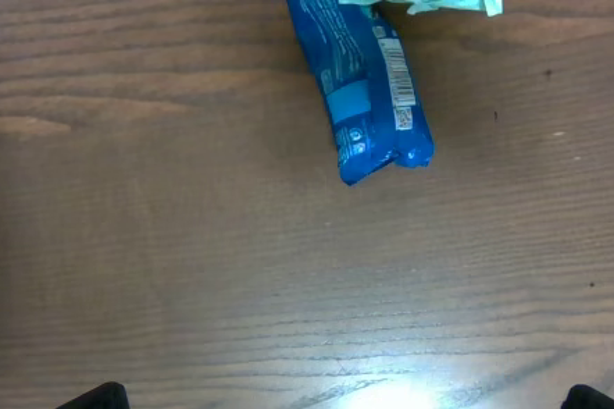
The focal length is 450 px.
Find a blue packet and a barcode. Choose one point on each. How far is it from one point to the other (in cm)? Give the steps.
Blue packet: at (352, 46), depth: about 23.3 cm
Barcode: at (391, 49), depth: about 23.2 cm
Offset across the image: about 2.0 cm
Depth offset = 23.3 - 23.2 = 0.1 cm
Total distance = sqrt(offset across the image^2 + depth offset^2) = sqrt(2.0^2 + 0.1^2) = 2.0 cm
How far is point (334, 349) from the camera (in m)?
0.277
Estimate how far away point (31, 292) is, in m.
0.282
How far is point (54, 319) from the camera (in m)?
0.283
